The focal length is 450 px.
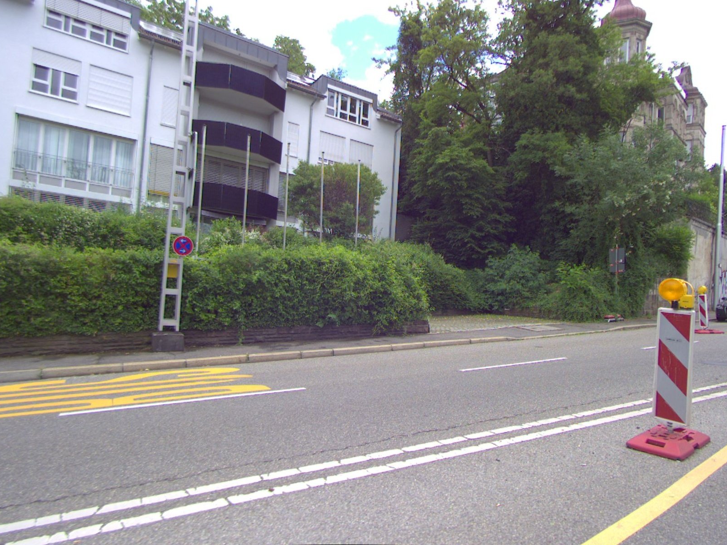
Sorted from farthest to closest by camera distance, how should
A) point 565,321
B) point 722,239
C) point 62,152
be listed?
point 722,239
point 62,152
point 565,321

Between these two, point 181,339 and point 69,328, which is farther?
point 181,339

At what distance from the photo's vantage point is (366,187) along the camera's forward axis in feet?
64.1

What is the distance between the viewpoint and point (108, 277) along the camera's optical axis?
30.6 ft

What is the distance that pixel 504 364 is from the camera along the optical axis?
8.29 metres

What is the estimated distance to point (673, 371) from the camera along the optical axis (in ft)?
14.4

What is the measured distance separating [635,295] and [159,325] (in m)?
19.6

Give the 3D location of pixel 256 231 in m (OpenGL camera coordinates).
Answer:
(-4.16, 1.54, -17.31)

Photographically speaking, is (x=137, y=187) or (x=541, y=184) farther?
(x=541, y=184)

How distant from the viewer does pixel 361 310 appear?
12.5 metres

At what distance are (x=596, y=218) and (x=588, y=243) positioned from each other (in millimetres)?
2855

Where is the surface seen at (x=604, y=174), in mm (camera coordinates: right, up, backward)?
(10572, 4151, -20054)

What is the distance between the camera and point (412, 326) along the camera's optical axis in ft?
44.1

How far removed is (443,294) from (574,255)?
8152 mm

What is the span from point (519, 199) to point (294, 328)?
763 inches

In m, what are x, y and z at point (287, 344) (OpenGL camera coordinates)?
(-1.74, -1.58, -10.10)

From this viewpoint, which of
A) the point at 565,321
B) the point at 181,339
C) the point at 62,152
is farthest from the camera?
the point at 62,152

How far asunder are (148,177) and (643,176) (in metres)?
22.3

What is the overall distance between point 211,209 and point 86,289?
12886mm

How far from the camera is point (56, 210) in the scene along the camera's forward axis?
13.7 m

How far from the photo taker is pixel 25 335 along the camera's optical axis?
8563mm

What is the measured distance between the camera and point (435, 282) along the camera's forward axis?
2028cm
